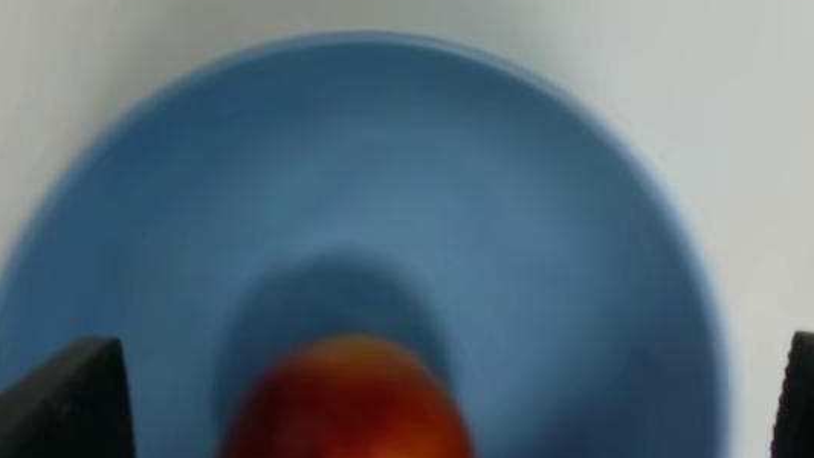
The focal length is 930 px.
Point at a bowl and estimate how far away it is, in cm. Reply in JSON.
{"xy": [590, 216], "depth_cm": 28.1}
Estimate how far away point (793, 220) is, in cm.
32.0
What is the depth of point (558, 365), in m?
0.301
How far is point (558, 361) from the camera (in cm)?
30.1
